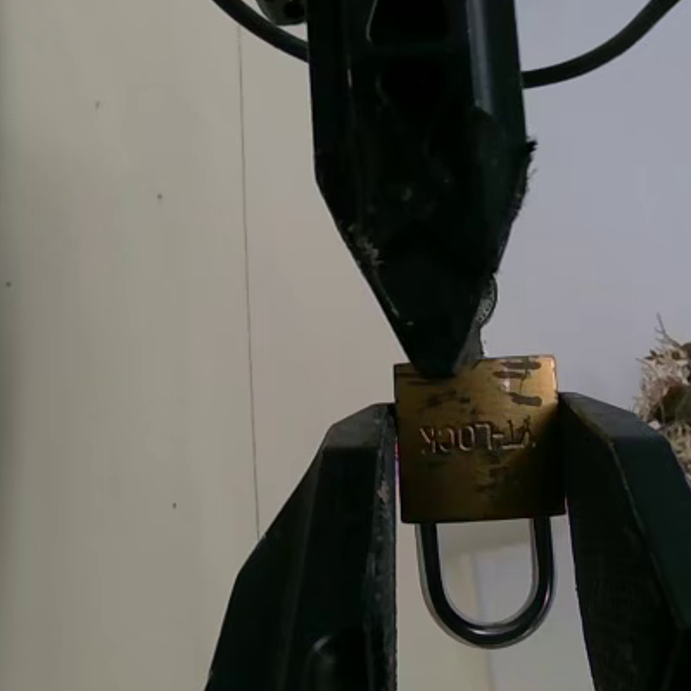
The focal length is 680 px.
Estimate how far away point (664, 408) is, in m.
0.584
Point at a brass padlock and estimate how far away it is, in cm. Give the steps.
Location: (479, 439)
Endpoints: (474, 362), (483, 521)
Size in the image = √((483 - 474)² + (521 - 362)²) = 159 px
Physical size ≈ 2.3 cm
Distance from the camera = focal length × physical size / size in the image = 680 × 2.3 / 159 = 9.8 cm
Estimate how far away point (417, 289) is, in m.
0.092
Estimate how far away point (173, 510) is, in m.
0.251
